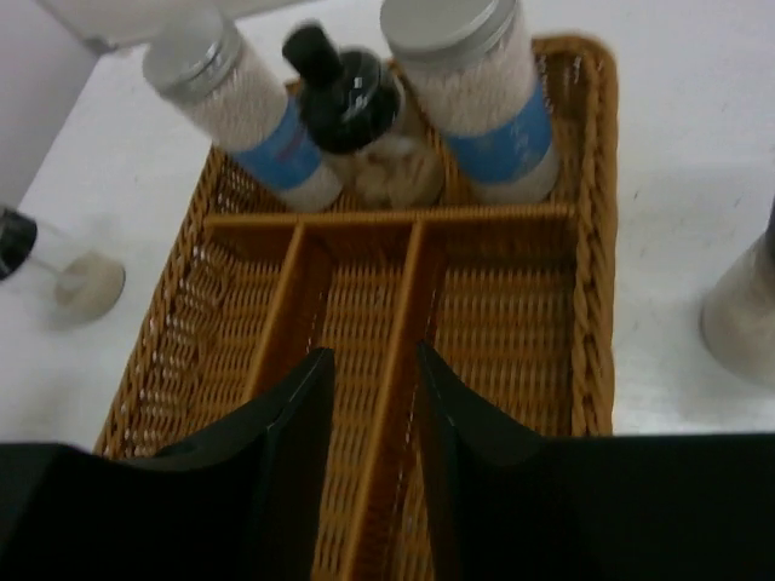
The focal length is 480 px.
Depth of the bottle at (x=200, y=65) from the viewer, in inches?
9.9 in

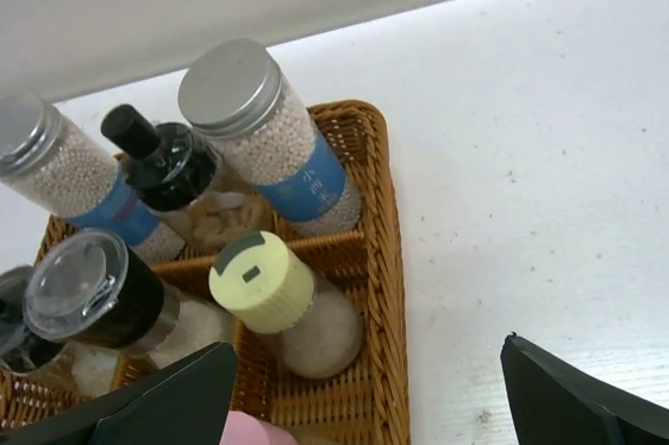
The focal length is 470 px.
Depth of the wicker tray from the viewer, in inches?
12.1 in

